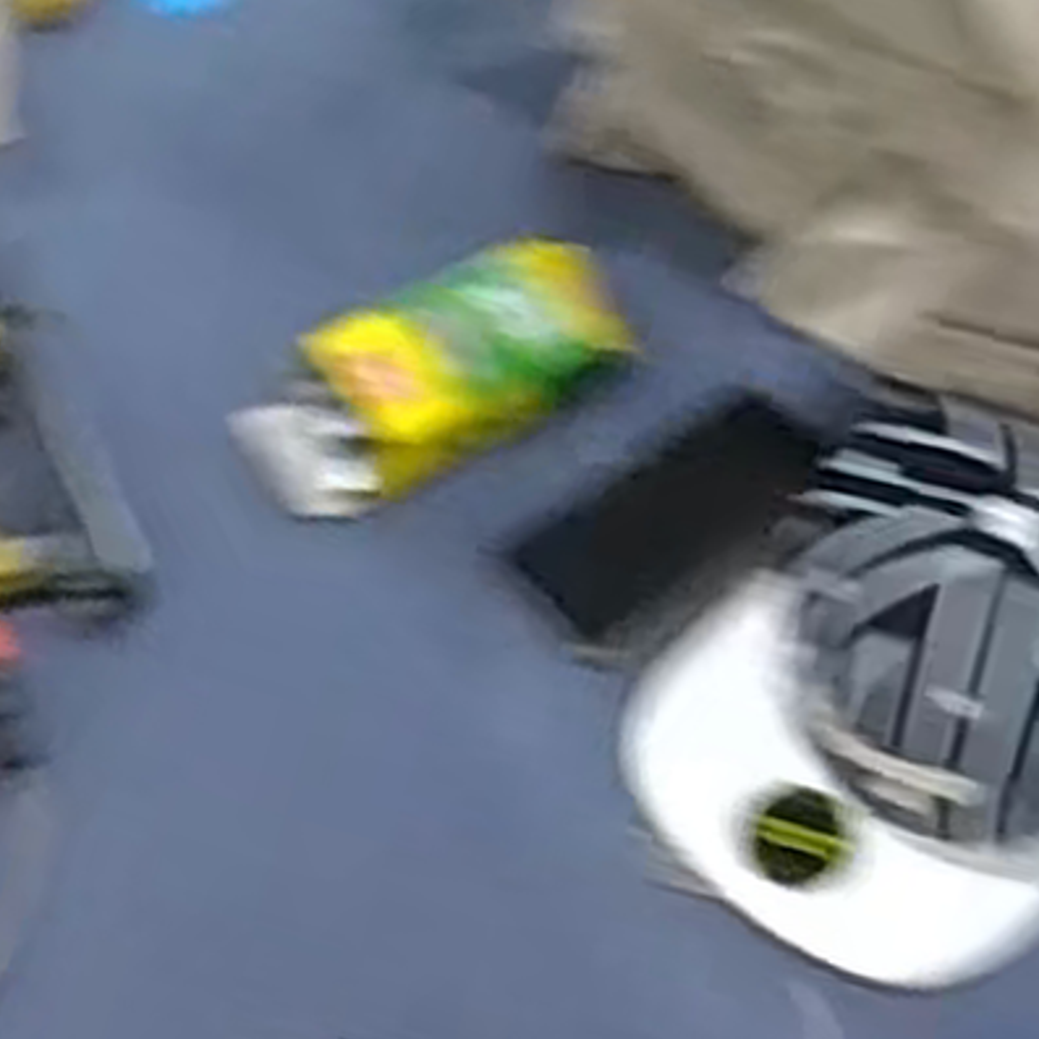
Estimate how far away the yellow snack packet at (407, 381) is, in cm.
99.1
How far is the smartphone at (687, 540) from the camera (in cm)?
94.7
